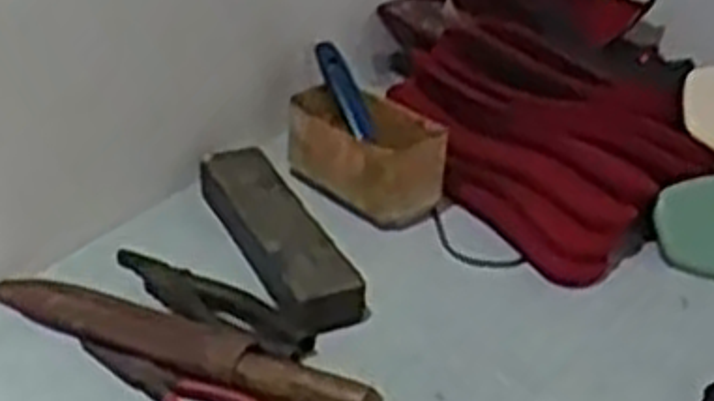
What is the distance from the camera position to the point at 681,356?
0.916 metres

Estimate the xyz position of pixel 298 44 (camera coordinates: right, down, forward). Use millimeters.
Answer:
(-51, -137, 1172)

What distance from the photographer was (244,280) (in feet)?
3.098

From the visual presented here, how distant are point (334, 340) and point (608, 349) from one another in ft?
0.613

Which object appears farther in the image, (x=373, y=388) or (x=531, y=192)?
(x=531, y=192)

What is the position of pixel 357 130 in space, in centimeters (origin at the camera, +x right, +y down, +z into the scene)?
(0.0, -5.4, 104.0)

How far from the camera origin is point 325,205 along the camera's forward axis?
3.328 feet

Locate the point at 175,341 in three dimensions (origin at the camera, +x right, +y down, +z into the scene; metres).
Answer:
(-0.117, 0.091, 0.854)

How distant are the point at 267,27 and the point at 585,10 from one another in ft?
0.897

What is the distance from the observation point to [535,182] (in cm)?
102.4

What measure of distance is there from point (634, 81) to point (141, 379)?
0.451m

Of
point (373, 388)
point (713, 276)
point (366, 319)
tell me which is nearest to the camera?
point (373, 388)

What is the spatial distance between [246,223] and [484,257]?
0.179m

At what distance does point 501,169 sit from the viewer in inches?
41.24

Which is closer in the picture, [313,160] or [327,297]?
[327,297]

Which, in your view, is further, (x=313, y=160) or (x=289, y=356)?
(x=313, y=160)

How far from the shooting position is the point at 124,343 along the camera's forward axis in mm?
858

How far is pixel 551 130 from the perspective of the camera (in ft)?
3.481

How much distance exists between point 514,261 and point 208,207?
9.20 inches

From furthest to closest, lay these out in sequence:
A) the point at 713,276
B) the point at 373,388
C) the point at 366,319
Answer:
the point at 713,276 → the point at 366,319 → the point at 373,388

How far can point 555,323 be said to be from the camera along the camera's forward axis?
93.1cm

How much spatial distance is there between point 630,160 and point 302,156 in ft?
0.822

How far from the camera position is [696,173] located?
3.266ft
